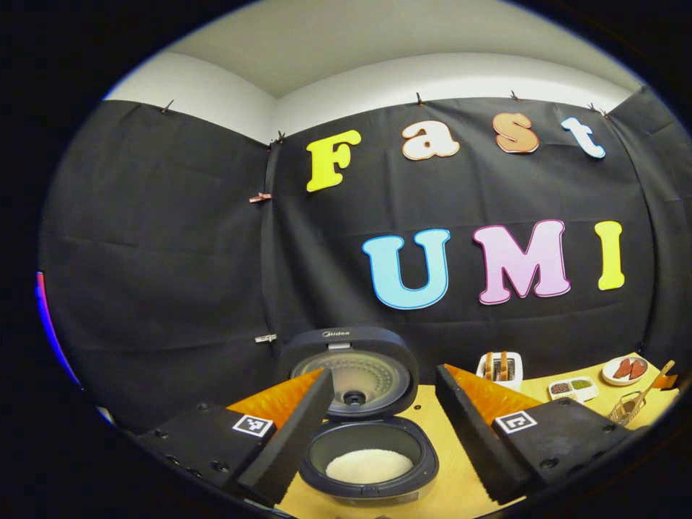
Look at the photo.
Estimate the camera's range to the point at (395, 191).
Approximately 855 mm

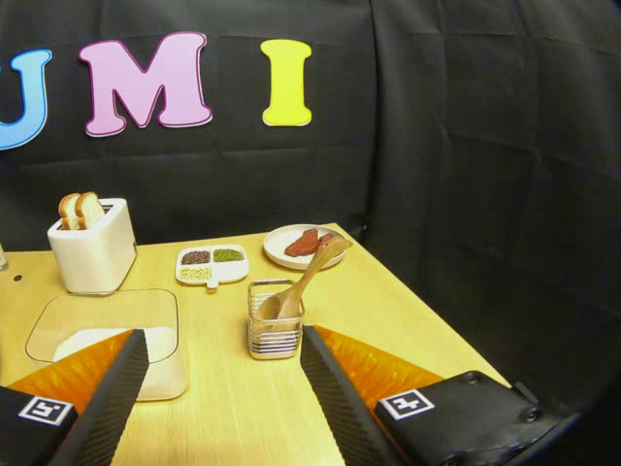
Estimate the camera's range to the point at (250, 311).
Approximately 410 mm

